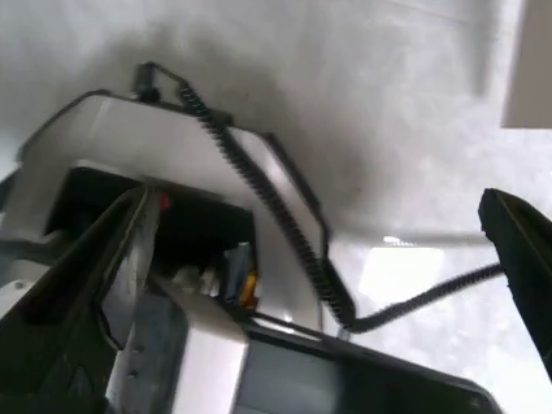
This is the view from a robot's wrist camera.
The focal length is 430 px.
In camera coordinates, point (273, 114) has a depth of 30 in.
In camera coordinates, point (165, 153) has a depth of 21 in.
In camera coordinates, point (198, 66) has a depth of 30 in.
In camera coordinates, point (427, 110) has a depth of 28 in.
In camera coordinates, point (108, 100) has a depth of 21 in.
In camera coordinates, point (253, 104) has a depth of 30 in.
